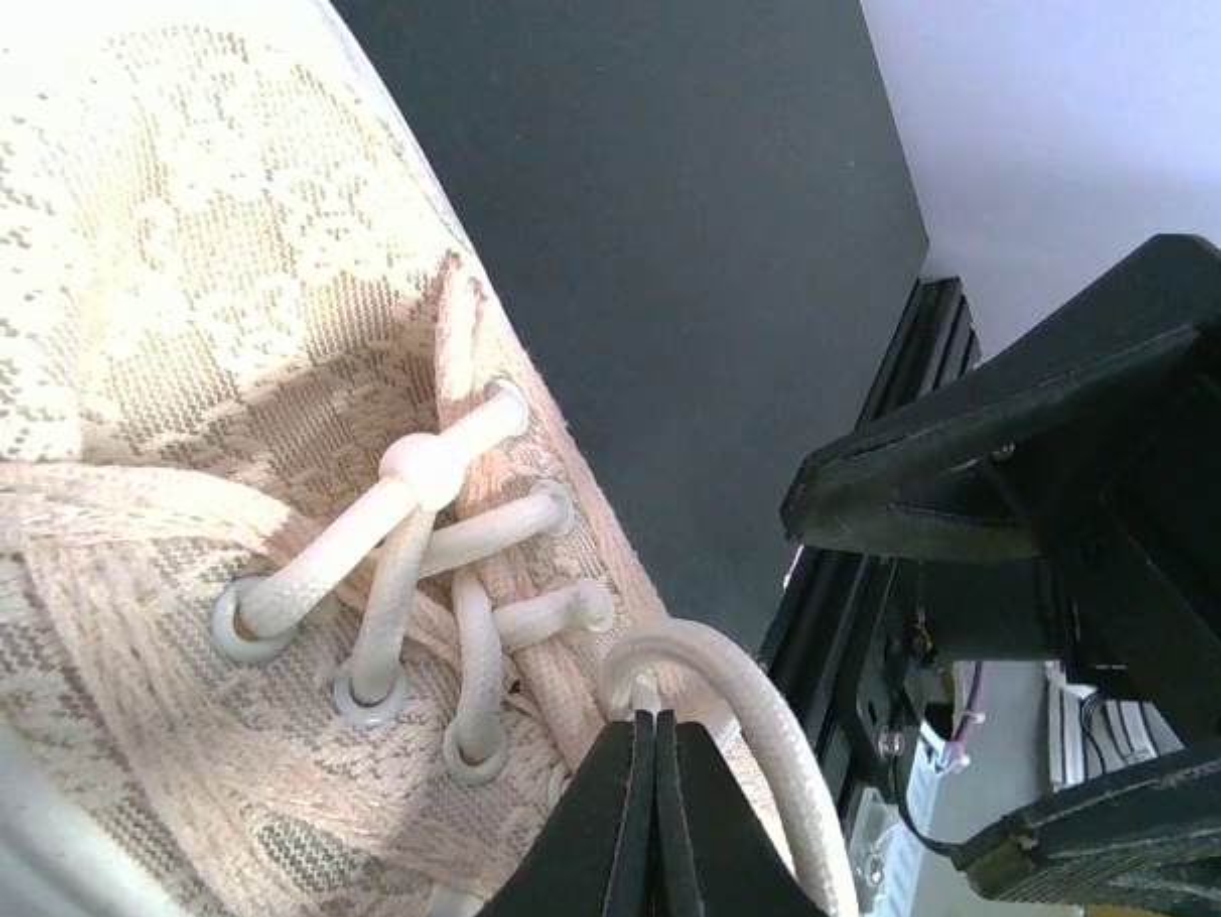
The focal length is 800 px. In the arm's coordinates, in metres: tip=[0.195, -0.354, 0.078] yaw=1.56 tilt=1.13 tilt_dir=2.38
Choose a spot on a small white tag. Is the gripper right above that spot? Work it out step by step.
Small white tag: at (454, 907)
Where the gripper would land: (554, 758)
Error right in the image ≈ -0.015 m
Error up in the image ≈ -0.015 m
Image right, in the arm's axes = (cos(yaw), sin(yaw)) = (cos(1.56), sin(1.56)) = (0.011, 1.000)
Image up, in the arm's axes = (-sin(yaw), cos(yaw)) = (-1.000, 0.011)
Move = error right × image right + error up × image up = -0.015 × (0.011, 1.000) + (-0.015) × (-1.000, 0.011) = (0.015, -0.015) m
New position = tip + move = (0.195, -0.354) + (0.015, -0.015) = (0.210, -0.369) m
Distance to move = √(0.015² + (-0.015)²) = 0.021 m
Lined up (within 0.02 m)? 0.021 ≥ 0.02, so no
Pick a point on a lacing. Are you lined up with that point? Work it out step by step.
Lacing: at (256, 613)
Where the gripper would land: (554, 758)
Error right in the image ≈ -0.039 m
Error up in the image ≈ 0.016 m
Image right, in the arm's axes = (cos(yaw), sin(yaw)) = (cos(1.56), sin(1.56)) = (0.011, 1.000)
Image up, in the arm's axes = (-sin(yaw), cos(yaw)) = (-1.000, 0.011)
Move = error right × image right + error up × image up = -0.039 × (0.011, 1.000) + 0.016 × (-1.000, 0.011) = (-0.016, -0.039) m
New position = tip + move = (0.195, -0.354) + (-0.016, -0.039) = (0.179, -0.393) m
Distance to move = √((-0.016)² + (-0.039)²) = 0.042 m
Lined up (within 0.02 m)? 0.042 ≥ 0.02, so no
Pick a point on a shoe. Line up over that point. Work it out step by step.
Shoe: at (333, 609)
Where the gripper would land: (554, 758)
Error right in the image ≈ -0.030 m
Error up in the image ≈ 0.017 m
Image right, in the arm's axes = (cos(yaw), sin(yaw)) = (cos(1.56), sin(1.56)) = (0.011, 1.000)
Image up, in the arm's axes = (-sin(yaw), cos(yaw)) = (-1.000, 0.011)
Move = error right × image right + error up × image up = -0.030 × (0.011, 1.000) + 0.017 × (-1.000, 0.011) = (-0.017, -0.030) m
New position = tip + move = (0.195, -0.354) + (-0.017, -0.030) = (0.178, -0.384) m
Distance to move = √((-0.017)² + (-0.030)²) = 0.034 m
Lined up before the move (within 0.02 m)? 0.034 ≥ 0.02, so no
